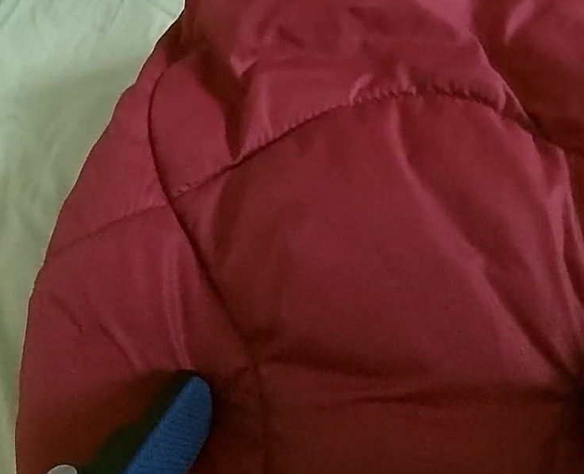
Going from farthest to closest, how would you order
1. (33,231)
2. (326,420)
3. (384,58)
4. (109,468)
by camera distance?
1. (33,231)
2. (384,58)
3. (326,420)
4. (109,468)

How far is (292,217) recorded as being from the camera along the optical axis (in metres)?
0.131

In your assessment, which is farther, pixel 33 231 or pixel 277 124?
pixel 33 231

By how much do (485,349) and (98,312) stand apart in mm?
105

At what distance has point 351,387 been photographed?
0.115 m

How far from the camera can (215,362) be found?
127 millimetres

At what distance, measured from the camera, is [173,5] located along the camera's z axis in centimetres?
38.7

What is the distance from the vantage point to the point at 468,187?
12.3cm

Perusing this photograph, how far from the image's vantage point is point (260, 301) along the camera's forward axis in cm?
12.6

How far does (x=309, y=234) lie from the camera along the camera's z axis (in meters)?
0.127

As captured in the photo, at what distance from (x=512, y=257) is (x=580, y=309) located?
23 millimetres

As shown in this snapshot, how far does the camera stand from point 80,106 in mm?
349

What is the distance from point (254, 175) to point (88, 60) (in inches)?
12.60

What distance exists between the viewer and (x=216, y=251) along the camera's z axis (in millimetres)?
136

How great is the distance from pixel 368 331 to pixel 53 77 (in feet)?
1.274

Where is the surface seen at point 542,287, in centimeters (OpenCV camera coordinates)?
(6.1, 1.3, 10.9)

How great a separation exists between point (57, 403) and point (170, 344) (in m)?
0.039

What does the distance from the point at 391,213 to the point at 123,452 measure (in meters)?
0.085

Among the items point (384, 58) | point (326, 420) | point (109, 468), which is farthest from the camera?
point (384, 58)

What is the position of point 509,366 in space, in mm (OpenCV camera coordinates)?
(50, 31, 105)

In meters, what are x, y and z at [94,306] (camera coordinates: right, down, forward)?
(-0.059, 0.020, 0.136)

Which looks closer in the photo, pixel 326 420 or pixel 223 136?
pixel 326 420
